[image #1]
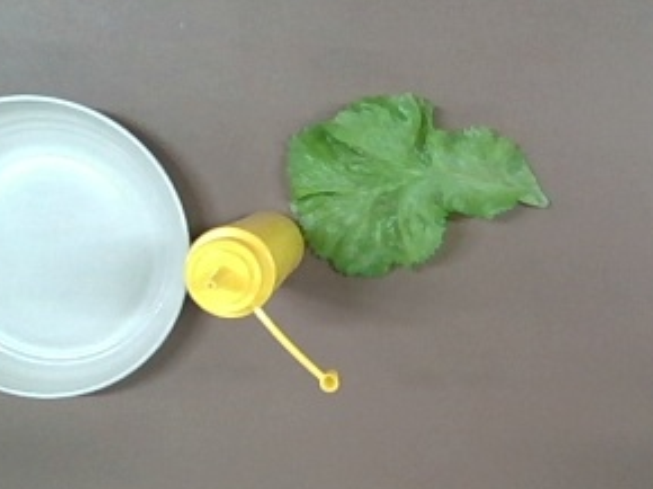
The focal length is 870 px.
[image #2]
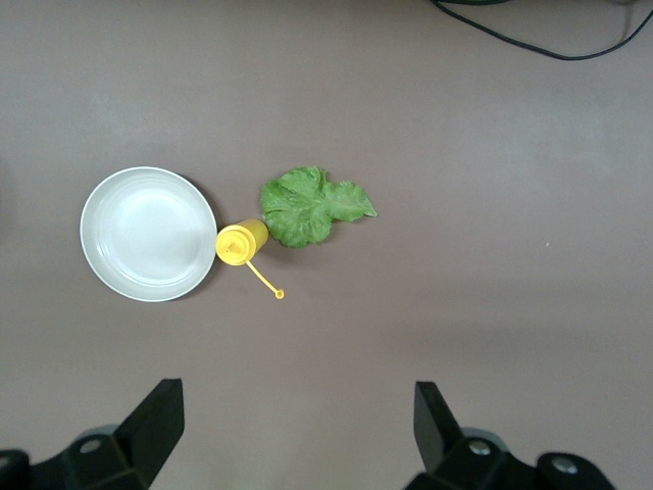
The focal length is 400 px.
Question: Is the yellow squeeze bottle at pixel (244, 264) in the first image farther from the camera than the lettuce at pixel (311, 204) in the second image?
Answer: No.

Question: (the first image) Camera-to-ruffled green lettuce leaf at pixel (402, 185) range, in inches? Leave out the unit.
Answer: 22.6

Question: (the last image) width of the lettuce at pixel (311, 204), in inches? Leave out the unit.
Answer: 5.7

